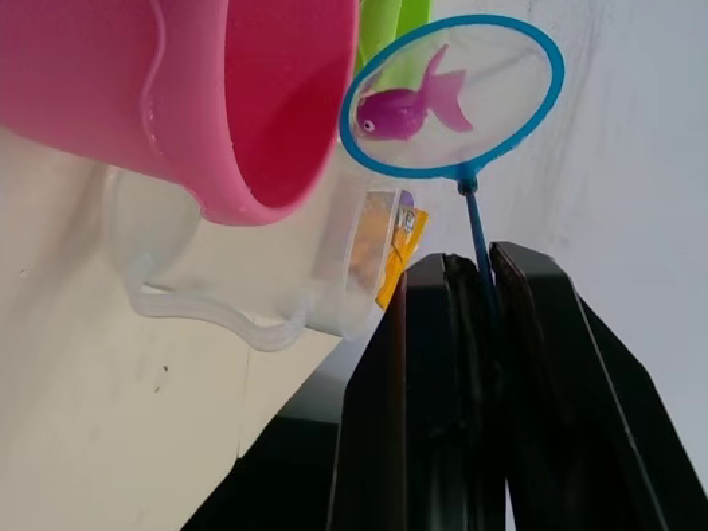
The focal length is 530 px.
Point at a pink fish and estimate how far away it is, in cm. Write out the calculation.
Position in the image: (394, 113)
Edge pixels: (360, 101), (462, 87)
Size in the image = √((462 - 360)² + (101 - 87)²) = 103 px
Actual size ≈ 3.4 cm
Distance from the camera = focal length · actual size / size in the image = 530 · 3.4 / 103 = 17.5 cm
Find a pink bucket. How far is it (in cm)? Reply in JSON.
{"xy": [191, 63], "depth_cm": 10.8}
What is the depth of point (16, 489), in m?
0.185
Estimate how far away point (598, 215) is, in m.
0.721
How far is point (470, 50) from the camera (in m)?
0.183
